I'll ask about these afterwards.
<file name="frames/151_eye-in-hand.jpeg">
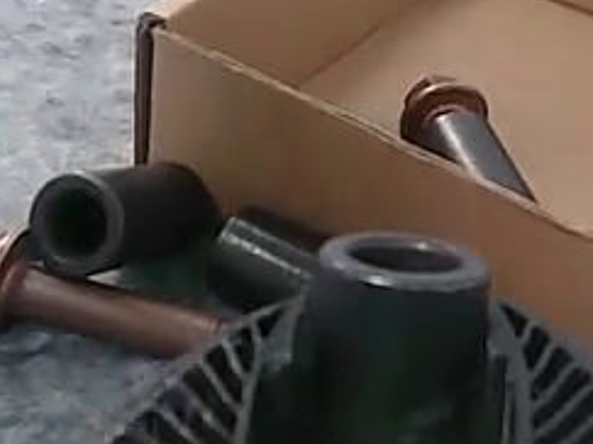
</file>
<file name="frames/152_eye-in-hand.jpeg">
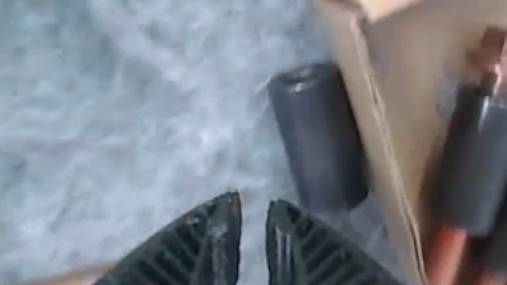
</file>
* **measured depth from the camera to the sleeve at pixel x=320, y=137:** 13.7 centimeters
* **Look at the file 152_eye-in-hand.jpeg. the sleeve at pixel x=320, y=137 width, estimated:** 1.7 centimeters
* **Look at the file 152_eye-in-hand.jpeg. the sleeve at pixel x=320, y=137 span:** 3.5 centimeters
